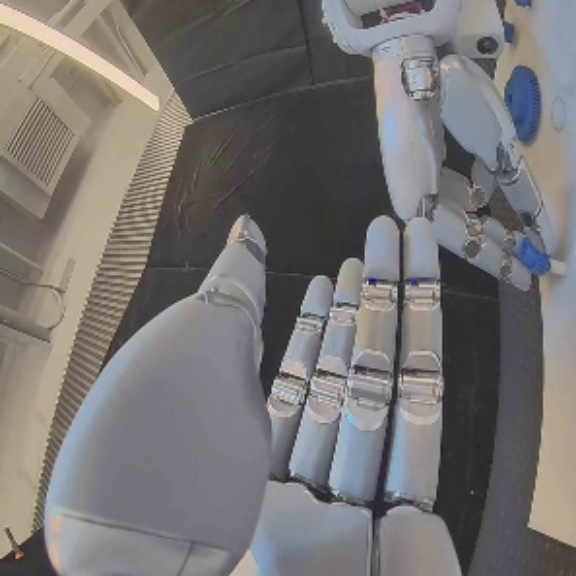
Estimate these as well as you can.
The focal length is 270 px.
### What's the depth to the spot at (39, 346) in cm?
Looks like 118.0 cm.

### Quick sanity check: the spot at (189, 49) more than 200 cm out from the camera? Answer yes or no.
no

### So how far away from us is the spot at (2, 390) in this picture in cm?
Around 112.9 cm.

### Which is more close to camera, the spot at (169, 241) or the spot at (454, 443)?
The spot at (454, 443), it seems.

### Looking at this photo, what's the depth of the spot at (132, 222) in cm?
The spot at (132, 222) sits about 126.5 cm away.

### Does the spot at (96, 109) fall at a range of less than 130 cm from the camera? Answer yes or no.
no

